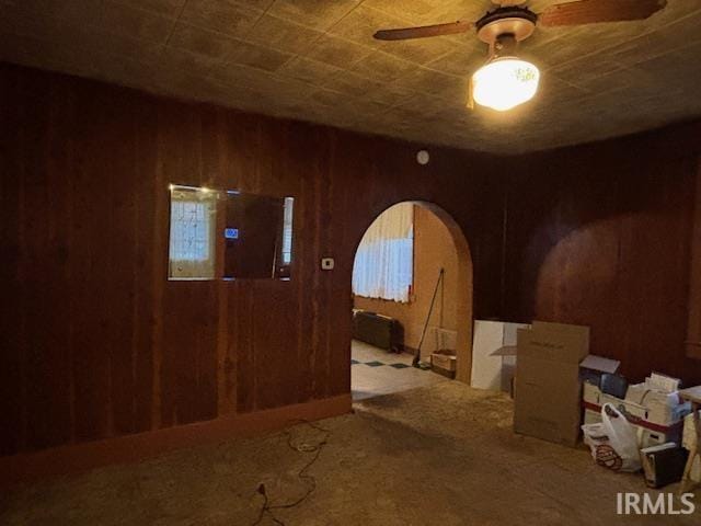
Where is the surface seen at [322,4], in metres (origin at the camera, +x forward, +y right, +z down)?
(1.76, -0.12, -1.07)

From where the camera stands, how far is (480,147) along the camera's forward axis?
4195 millimetres

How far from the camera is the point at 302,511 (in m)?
2.27

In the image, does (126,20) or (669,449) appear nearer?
(126,20)

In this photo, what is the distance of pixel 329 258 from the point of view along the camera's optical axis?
11.7 ft

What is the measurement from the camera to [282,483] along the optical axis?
2535 millimetres

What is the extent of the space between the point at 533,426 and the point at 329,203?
2378mm

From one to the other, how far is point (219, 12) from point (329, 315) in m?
2.36

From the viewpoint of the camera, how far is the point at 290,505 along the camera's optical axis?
7.62 ft

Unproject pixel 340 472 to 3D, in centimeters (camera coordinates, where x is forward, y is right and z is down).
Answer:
(268, -7, 132)

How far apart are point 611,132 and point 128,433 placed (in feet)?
14.2

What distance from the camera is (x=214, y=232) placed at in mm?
3094

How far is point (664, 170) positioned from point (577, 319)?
145 centimetres

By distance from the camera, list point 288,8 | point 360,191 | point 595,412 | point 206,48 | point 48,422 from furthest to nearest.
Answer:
point 360,191
point 595,412
point 48,422
point 206,48
point 288,8

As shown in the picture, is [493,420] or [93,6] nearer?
[93,6]

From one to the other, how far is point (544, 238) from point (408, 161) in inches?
63.2

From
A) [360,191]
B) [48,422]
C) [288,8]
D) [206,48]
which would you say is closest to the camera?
[288,8]

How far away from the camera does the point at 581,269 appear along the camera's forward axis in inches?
156

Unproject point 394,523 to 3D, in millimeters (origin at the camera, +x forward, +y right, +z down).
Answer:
(2180, 227, 1334)

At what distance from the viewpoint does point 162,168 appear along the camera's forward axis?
2.88 m

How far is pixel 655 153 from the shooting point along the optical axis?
341cm

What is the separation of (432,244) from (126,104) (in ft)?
12.4

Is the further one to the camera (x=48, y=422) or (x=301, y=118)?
(x=301, y=118)
